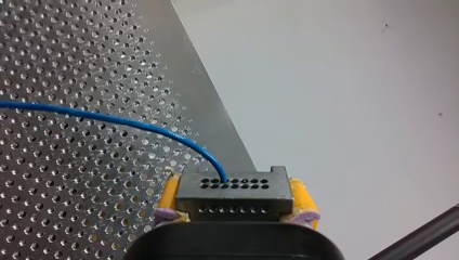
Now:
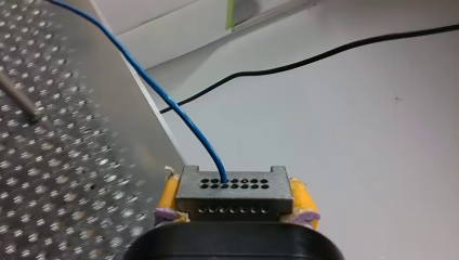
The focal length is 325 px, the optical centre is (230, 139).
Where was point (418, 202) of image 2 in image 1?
[387, 119]
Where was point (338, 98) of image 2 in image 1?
[331, 20]
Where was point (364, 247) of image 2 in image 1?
[333, 152]
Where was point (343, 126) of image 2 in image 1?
[332, 47]
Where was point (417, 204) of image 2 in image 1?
[386, 121]
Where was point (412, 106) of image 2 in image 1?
[399, 34]
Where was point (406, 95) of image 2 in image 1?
[395, 23]
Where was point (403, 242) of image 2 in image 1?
[368, 150]
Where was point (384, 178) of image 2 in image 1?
[361, 96]
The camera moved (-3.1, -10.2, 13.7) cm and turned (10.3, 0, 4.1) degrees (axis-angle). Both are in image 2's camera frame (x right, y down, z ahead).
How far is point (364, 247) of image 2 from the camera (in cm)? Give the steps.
Match in image 1: (333, 152)
Lens distortion: small
With the camera's turn undone = (333, 152) rotated by (-10.3, 0, -4.1) degrees = (338, 204)
Disparity in y = 204 - 247 = -43 px
Pixels from centre = 204 - 139 = 65 px
Depth = (focal length * move down - pixels from centre * move ahead) / disparity = (325 * (-10.2) - 65 * 13.7) / (-43) = (-3315 - 890.5) / (-43) = -4205.5 / (-43) = 97.8 cm
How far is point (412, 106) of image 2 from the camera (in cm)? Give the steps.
Match in image 1: (399, 34)
Lens distortion: small
With the camera's turn undone = (399, 34) rotated by (-10.3, 0, -4.1) degrees = (386, 84)
Disparity in x = 386 - 412 = -26 px
Pixels from centre = 386 - 230 = 156 px
Depth = (focal length * move right - pixels from centre * move ahead) / disparity = (325 * (-3.1) - 156 * 13.7) / (-26) = (-1007.5 - 2137.2) / (-26) = -3144.7 / (-26) = 120.9 cm
